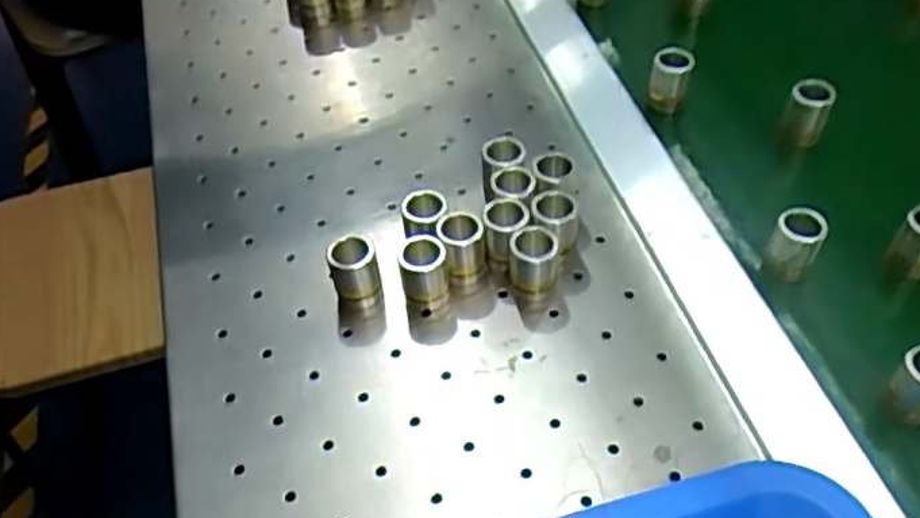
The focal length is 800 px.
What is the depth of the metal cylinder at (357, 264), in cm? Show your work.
Edges: (354, 233), (354, 304)
Actual size ~ 3.4 cm
Apparent size = 304 - 233 = 71 px
Distance from the camera = focal length * actual size / apparent size = 800 * 3.4 / 71 = 38.3 cm
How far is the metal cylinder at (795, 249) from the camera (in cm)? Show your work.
Edges: (812, 208), (776, 277)
Actual size ~ 3.9 cm
Apparent size = sqrt((812 - 776)**2 + (277 - 208)**2) = 78 px
Distance from the camera = focal length * actual size / apparent size = 800 * 3.9 / 78 = 40.0 cm
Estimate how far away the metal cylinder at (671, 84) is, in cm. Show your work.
Edges: (681, 46), (659, 113)
Actual size ~ 4.2 cm
Apparent size = sqrt((681 - 659)**2 + (113 - 46)**2) = 71 px
Distance from the camera = focal length * actual size / apparent size = 800 * 4.2 / 71 = 47.3 cm
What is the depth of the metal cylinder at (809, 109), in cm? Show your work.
Edges: (821, 78), (791, 146)
Actual size ~ 4.2 cm
Apparent size = sqrt((821 - 791)**2 + (146 - 78)**2) = 74 px
Distance from the camera = focal length * actual size / apparent size = 800 * 4.2 / 74 = 45.4 cm
